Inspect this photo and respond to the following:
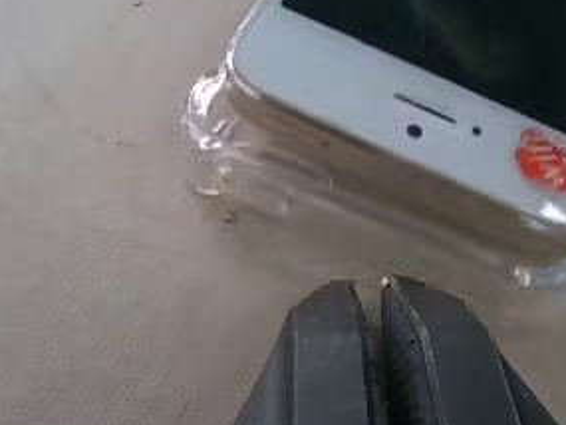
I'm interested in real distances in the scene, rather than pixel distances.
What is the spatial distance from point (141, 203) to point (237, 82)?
2.1 centimetres

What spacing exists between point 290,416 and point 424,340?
0.053ft

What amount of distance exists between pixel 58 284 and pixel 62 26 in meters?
0.050

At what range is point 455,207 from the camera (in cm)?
10.4

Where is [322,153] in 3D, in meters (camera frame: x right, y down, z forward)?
(0.005, -0.008, 0.108)

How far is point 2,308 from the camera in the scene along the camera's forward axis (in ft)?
0.324

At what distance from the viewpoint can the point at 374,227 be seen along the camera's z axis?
0.362 feet

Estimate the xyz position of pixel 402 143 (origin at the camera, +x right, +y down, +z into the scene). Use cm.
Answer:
(1.6, -0.9, 10.3)

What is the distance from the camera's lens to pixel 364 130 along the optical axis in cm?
10.4

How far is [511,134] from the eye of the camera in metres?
0.106

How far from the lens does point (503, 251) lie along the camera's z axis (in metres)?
0.105

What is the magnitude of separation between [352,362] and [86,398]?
33 mm

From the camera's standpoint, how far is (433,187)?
103 millimetres

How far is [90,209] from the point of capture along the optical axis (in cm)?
10.9

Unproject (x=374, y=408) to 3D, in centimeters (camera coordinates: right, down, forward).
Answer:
(0.9, 1.8, 7.2)

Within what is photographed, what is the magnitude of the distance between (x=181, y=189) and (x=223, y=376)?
3.1 cm

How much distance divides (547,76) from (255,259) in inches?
1.92

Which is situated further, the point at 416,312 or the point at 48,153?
the point at 48,153

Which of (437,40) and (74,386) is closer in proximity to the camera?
(74,386)

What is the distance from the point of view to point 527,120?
0.351 ft

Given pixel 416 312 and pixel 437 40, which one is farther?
pixel 437 40
